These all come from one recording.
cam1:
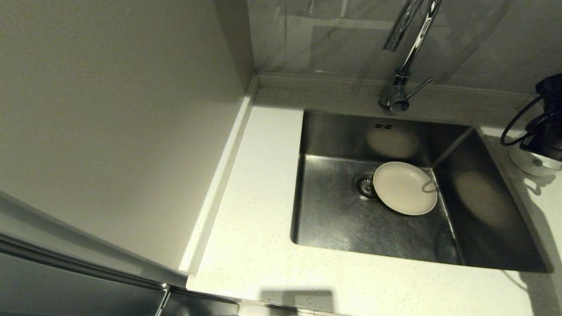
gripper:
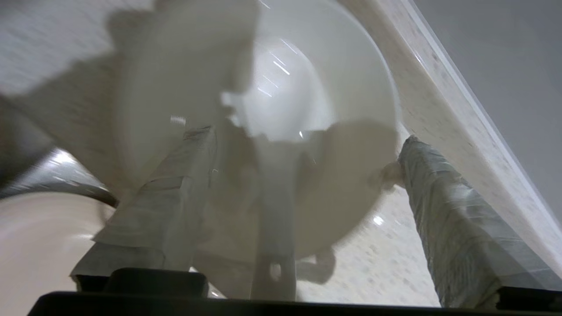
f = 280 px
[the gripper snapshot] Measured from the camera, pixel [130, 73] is 14.1 cm away.
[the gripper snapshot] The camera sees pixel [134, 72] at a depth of 14.0 cm.
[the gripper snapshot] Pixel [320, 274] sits 17.6 cm from the camera.
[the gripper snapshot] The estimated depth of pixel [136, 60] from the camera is 14.1 cm.
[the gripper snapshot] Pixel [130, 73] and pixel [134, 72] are 0.2 cm apart.
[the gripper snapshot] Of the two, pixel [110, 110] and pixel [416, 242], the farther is pixel [416, 242].
